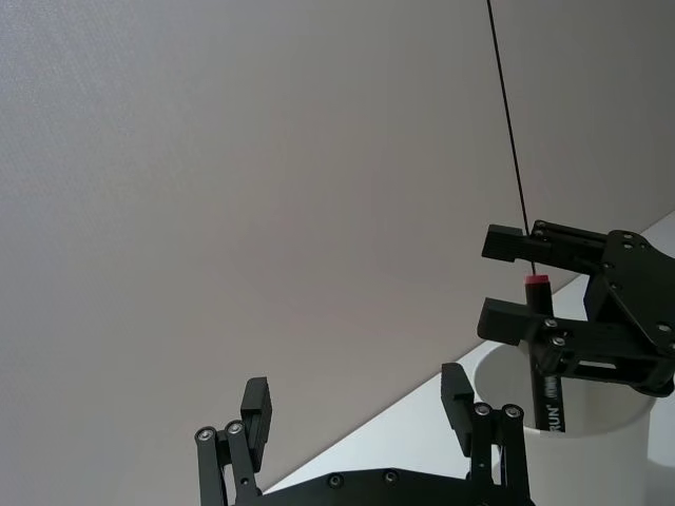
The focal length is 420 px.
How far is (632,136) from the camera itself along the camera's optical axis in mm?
555

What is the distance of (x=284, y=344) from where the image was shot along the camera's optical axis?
35.4cm

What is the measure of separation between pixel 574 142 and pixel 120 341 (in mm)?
522

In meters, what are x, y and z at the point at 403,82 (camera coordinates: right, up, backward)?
(0.058, 0.148, -0.374)

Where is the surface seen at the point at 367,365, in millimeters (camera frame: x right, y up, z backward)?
(27, -114, -400)

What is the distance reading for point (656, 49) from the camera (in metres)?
0.55

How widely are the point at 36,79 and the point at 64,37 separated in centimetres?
3.1

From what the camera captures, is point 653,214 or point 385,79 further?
point 653,214

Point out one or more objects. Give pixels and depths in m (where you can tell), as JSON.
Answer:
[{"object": "pen holder", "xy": [608, 421]}, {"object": "red-capped pen", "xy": [546, 401], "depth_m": 0.243}]

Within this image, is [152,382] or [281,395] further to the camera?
[281,395]

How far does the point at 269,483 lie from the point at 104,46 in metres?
0.36

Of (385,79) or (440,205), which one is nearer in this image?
(385,79)

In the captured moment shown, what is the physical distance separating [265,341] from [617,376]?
0.831 ft

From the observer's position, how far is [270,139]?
1.062ft

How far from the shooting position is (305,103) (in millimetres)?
333

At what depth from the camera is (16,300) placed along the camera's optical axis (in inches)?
10.23

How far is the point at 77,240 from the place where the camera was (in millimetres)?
271

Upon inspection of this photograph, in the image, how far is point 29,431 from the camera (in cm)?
27.3
